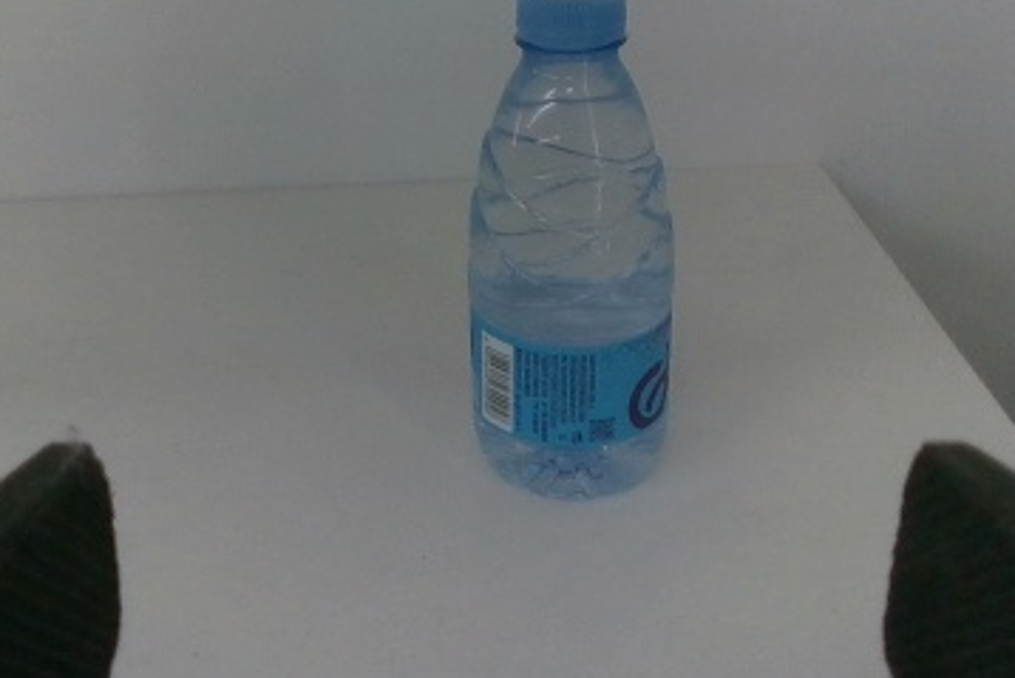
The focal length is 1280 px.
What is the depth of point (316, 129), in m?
0.646
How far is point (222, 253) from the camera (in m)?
0.595
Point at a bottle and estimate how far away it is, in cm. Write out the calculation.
Position in the image: (571, 236)
Edge pixels: (472, 238), (670, 238)
Span in the image = 670 - 472 = 198 px
True span ≈ 6.3 cm
Depth = focal length × true span / span in the image = 1280 × 6.3 / 198 = 40.7 cm
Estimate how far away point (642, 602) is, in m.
0.386
